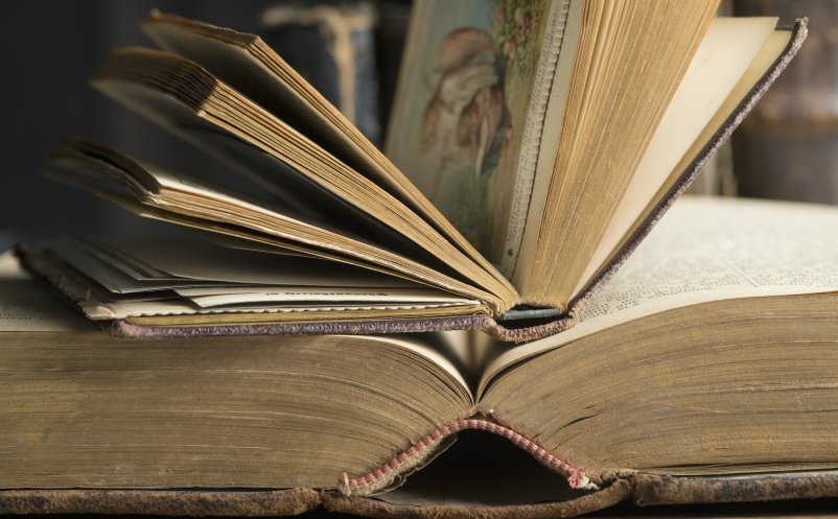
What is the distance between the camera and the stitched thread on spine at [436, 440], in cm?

38.5cm

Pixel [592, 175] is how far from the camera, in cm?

38.4cm

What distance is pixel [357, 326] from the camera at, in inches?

14.9in

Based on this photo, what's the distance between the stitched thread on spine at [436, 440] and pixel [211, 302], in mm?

80mm

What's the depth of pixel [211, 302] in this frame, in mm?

368mm

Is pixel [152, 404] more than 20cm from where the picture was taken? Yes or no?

Yes

